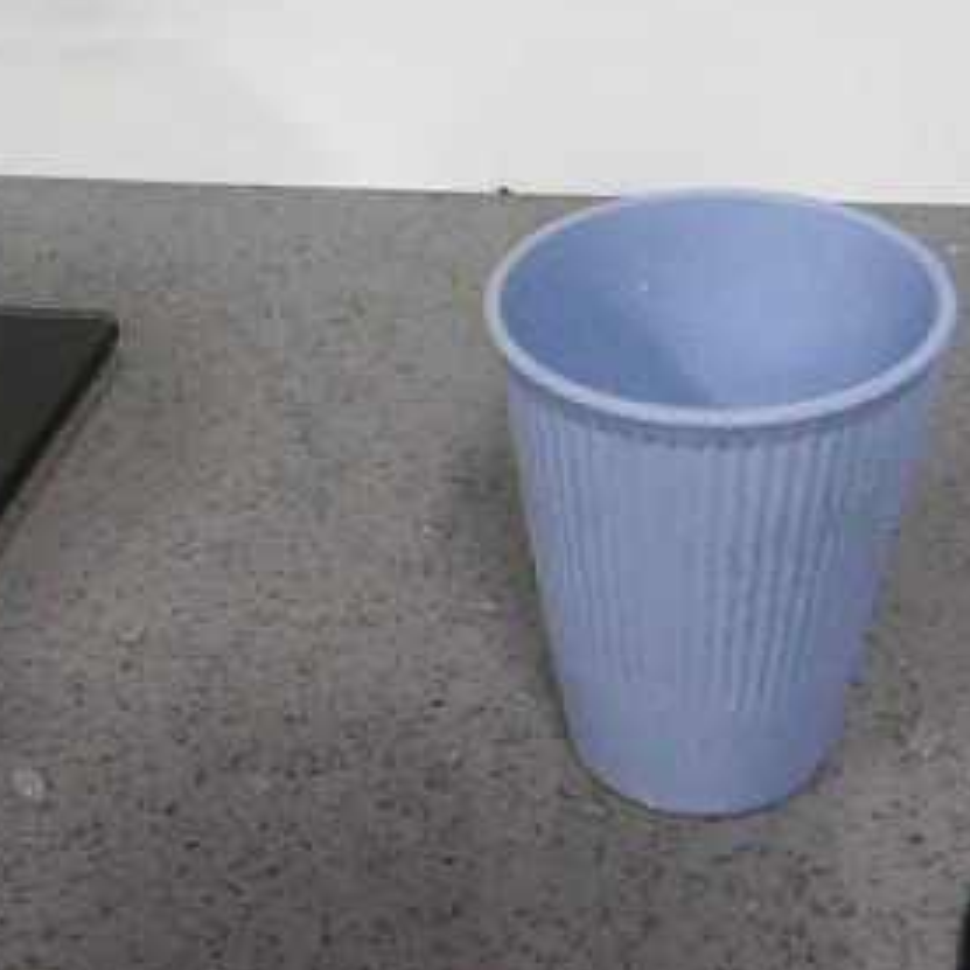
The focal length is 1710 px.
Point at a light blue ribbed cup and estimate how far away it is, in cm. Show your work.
Location: (719, 351)
Edge pixels: (589, 765), (755, 190)
Span in the image = √((755 − 589)² + (765 − 190)²) = 598 px
Physical span ≈ 11.9 cm
Distance = focal length × physical span / span in the image = 1710 × 11.9 / 598 = 34.0 cm
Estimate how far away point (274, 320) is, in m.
0.523
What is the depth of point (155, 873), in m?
0.350
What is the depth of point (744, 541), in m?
0.288
